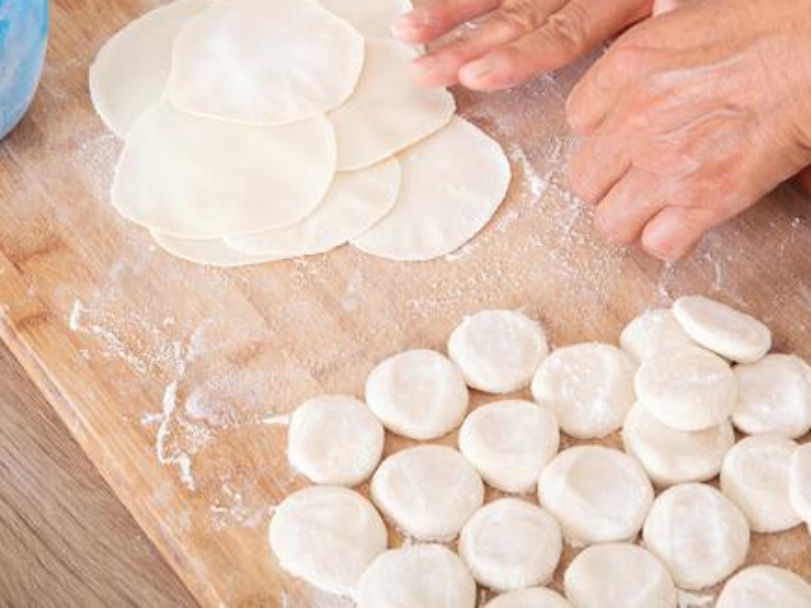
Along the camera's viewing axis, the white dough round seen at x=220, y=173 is 93 cm out.
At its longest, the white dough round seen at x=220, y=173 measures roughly 9 cm.
